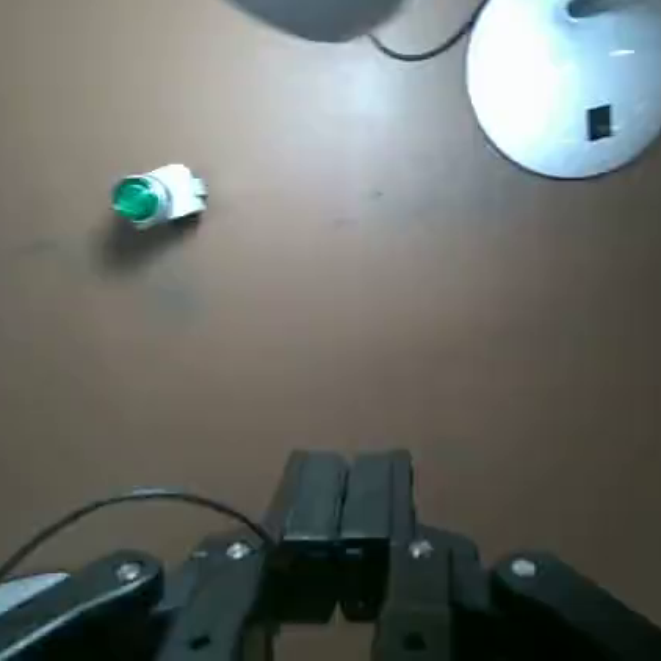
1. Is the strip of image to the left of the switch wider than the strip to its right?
yes
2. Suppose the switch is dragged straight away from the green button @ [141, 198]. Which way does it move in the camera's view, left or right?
right
